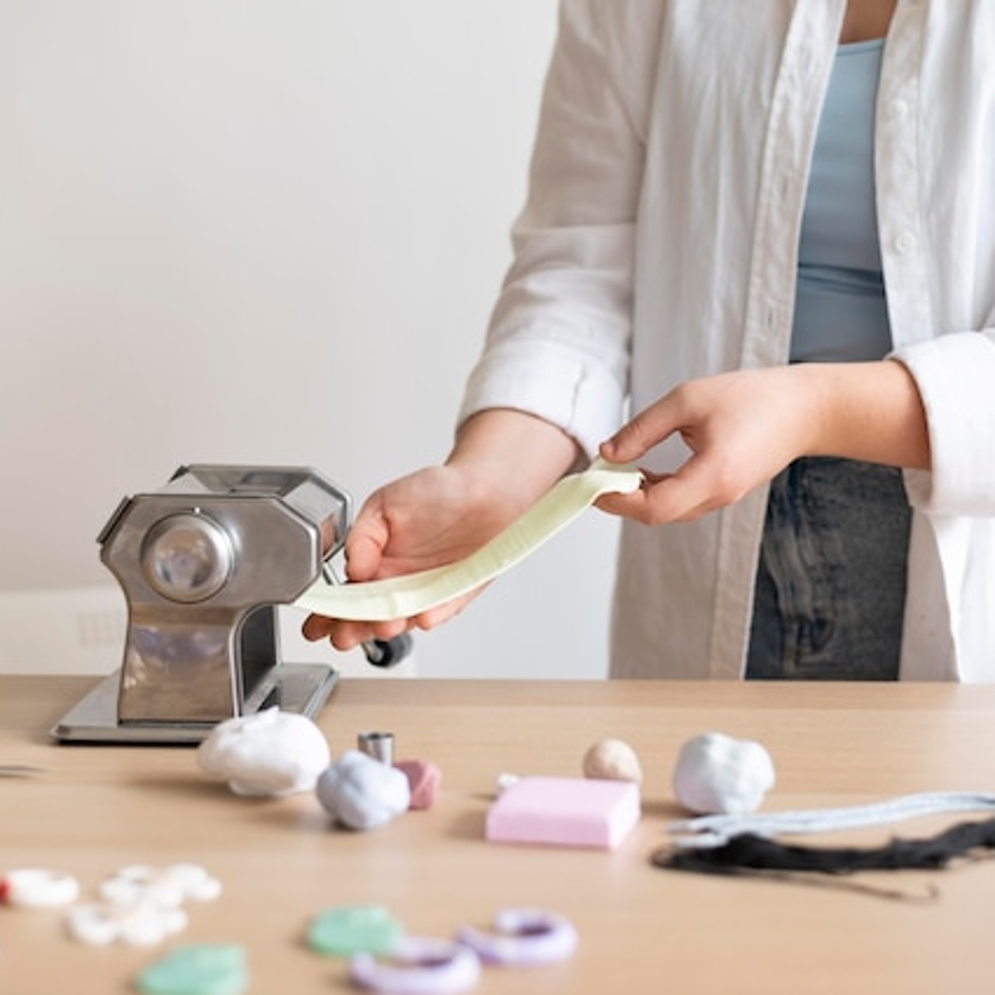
- hey which is further back, the pasta machine roller @ x=214, y=600 or the teal clay ring @ x=354, y=930
= pasta machine roller
- Estimate the camera's range to the spot at pixel x=773, y=78. In metres, please. Leave out the unit.
= 1.87
- How far is the small clay ball @ x=722, y=776 from me, looking through this camera in metres? Leave out the unit.
= 1.36
- How far does the camera sit from the white clay bead @ x=265, y=752 in metres? Leave out the unit.
= 1.40
- Which of these two is further from the camera: the pink clay block @ x=563, y=813, the spot at pixel x=832, y=652?
= spot at pixel x=832, y=652
